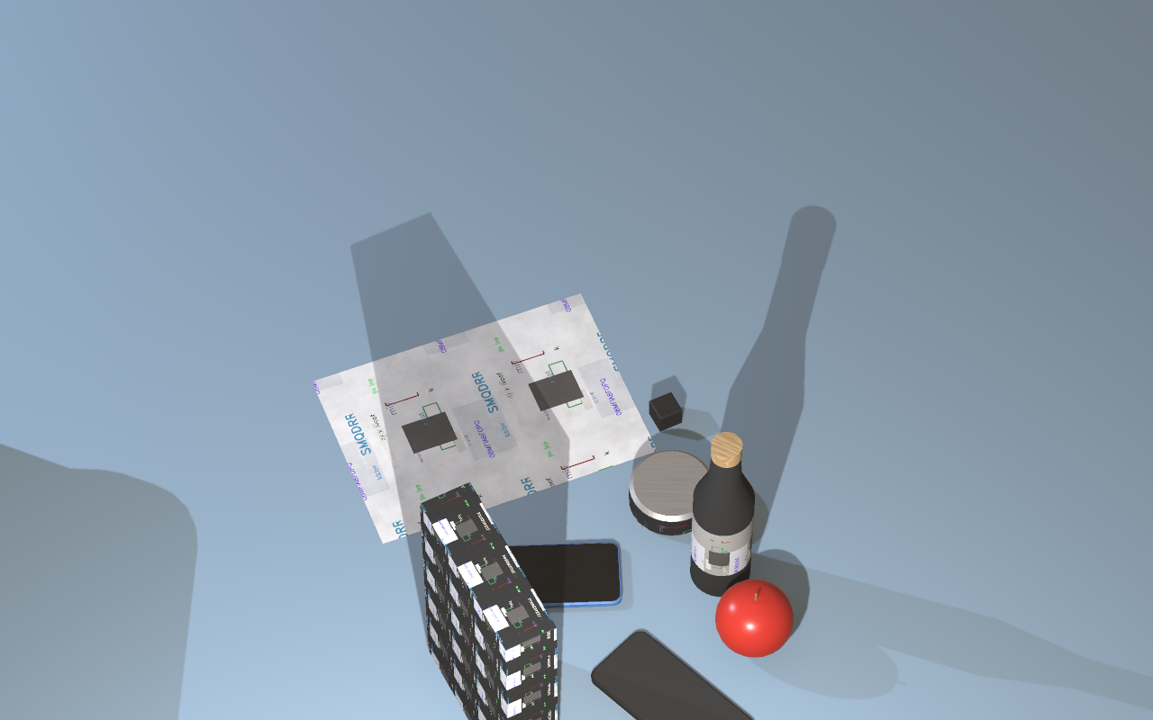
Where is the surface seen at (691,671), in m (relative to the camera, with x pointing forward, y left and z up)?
(4.138, -0.112, -0.305)

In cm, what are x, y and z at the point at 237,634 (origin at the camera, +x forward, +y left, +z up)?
(417.2, 33.4, -27.1)

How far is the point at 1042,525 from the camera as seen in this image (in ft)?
13.917

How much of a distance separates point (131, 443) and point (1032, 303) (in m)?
0.941

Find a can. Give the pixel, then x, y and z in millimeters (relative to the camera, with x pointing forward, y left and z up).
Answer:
[665,490], at (4224, -89, -131)

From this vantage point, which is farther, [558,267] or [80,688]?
[558,267]

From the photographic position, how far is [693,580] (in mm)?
4204

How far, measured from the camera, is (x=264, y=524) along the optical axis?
167.06 inches

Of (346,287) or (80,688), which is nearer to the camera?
(80,688)

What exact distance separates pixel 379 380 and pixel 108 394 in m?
0.277

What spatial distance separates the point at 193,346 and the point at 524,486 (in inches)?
15.10

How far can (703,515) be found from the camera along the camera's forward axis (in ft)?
13.400

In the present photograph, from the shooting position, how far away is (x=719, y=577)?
4.165 meters

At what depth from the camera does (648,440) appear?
4.299m

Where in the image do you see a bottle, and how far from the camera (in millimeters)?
[722, 520], 4079 millimeters

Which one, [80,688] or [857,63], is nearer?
[80,688]

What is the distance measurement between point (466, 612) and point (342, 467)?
390mm

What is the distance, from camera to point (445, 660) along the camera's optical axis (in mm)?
4106

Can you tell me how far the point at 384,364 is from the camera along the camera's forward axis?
4351 mm
